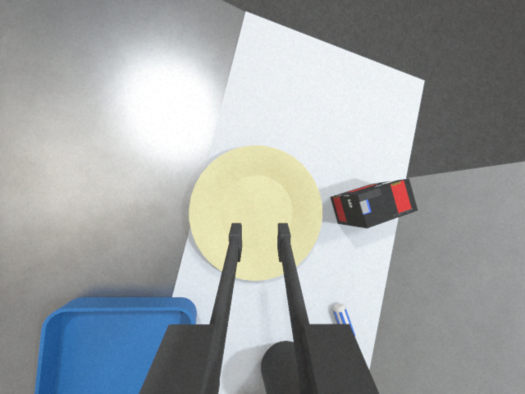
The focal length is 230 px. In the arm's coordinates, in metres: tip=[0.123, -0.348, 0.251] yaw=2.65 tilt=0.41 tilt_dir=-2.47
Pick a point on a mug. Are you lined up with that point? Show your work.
Mug: pixel (280, 369)
Where the gripper would land: (237, 219)
Offset right in the picture ≈ 0.053 m
Offset up in the picture ≈ -0.190 m
Picture right, in the arm's axes = (cos(yaw), sin(yaw)) = (cos(2.65), sin(2.65)) = (-0.882, 0.472)
Picture up, in the arm's axes = (-sin(yaw), cos(yaw)) = (-0.472, -0.882)
Move = offset right × picture right + offset up × picture up = 0.053 × (-0.882, 0.472) + (-0.190) × (-0.472, -0.882) = (0.043, 0.193) m
Goal = tip + move = (0.123, -0.348) + (0.043, 0.193) = (0.166, -0.155) m
Distance to move = √(0.043² + 0.193²) = 0.198 m
Lined up (within 0.02 m)? 0.198 ≥ 0.02, so no
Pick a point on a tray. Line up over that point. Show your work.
Tray: pixel (105, 343)
Where the gripper would land: (237, 219)
Offset right in the picture ≈ -0.171 m
Offset up in the picture ≈ -0.162 m
Picture right, in the arm's axes = (cos(yaw), sin(yaw)) = (cos(2.65), sin(2.65)) = (-0.882, 0.472)
Picture up, in the arm's axes = (-sin(yaw), cos(yaw)) = (-0.472, -0.882)
Move = offset right × picture right + offset up × picture up = -0.171 × (-0.882, 0.472) + (-0.162) × (-0.472, -0.882) = (0.227, 0.062) m
Goal = tip + move = (0.123, -0.348) + (0.227, 0.062) = (0.350, -0.286) m
Distance to move = √(0.227² + 0.062²) = 0.235 m
Already lined up (within 0.02 m)? 0.235 ≥ 0.02, so no
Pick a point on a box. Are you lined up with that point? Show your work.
Box: pixel (374, 203)
Where the gripper would land: (237, 219)
Offset right in the picture ≈ 0.170 m
Offset up in the picture ≈ 0.023 m
Picture right, in the arm's axes = (cos(yaw), sin(yaw)) = (cos(2.65), sin(2.65)) = (-0.882, 0.472)
Picture up, in the arm's axes = (-sin(yaw), cos(yaw)) = (-0.472, -0.882)
Move = offset right × picture right + offset up × picture up = 0.170 × (-0.882, 0.472) + 0.023 × (-0.472, -0.882) = (-0.161, 0.060) m
Goal = tip + move = (0.123, -0.348) + (-0.161, 0.060) = (-0.038, -0.288) m
Distance to move = √((-0.161)² + 0.060²) = 0.172 m
Lined up (within 0.02 m)? 0.172 ≥ 0.02, so no
